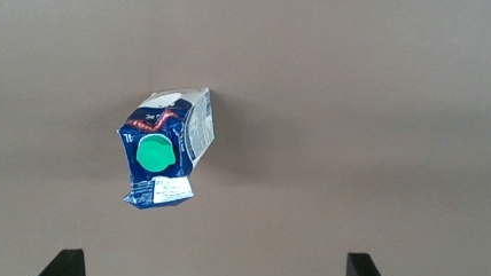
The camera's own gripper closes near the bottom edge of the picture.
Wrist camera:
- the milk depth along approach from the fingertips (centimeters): 22.7
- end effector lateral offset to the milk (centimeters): left 6.2
